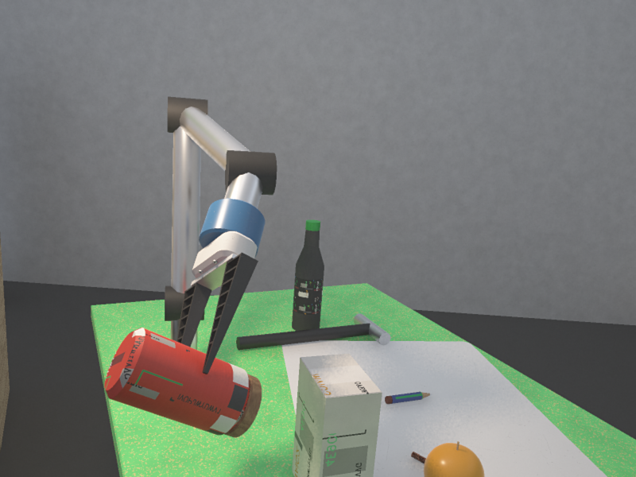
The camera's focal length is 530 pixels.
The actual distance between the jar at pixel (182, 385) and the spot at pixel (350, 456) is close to 206 mm.
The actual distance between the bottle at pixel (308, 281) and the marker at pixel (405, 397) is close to 326 mm.
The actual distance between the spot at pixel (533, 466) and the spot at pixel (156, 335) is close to 535 mm.
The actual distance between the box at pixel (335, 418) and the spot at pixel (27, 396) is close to 2105 mm.
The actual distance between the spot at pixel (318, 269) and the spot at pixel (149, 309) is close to 393 mm.
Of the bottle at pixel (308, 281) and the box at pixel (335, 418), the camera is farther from the bottle.
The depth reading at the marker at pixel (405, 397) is 850 mm.
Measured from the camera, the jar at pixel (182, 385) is 491 mm away.
